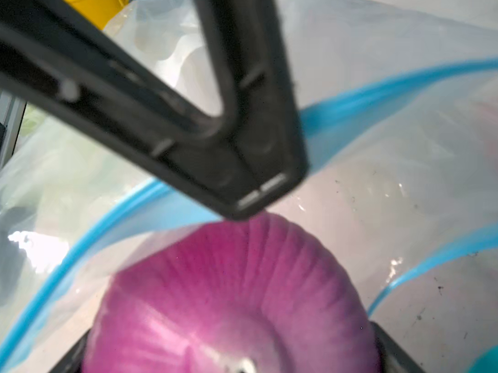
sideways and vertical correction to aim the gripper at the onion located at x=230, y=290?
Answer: Right 2 mm, then up 33 mm
